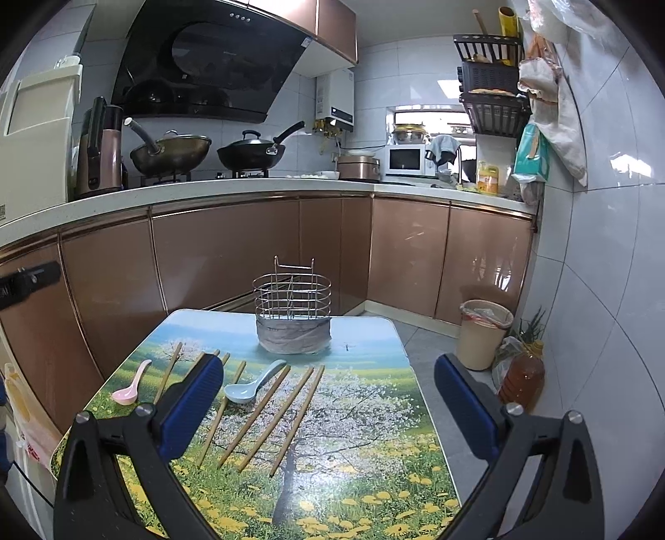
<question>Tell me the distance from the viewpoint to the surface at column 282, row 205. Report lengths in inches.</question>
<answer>34.5 in</answer>
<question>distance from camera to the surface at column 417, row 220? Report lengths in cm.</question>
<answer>126.4 cm</answer>
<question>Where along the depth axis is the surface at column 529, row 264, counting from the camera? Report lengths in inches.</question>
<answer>36.3 in</answer>
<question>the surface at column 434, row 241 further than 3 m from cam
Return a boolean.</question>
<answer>false</answer>
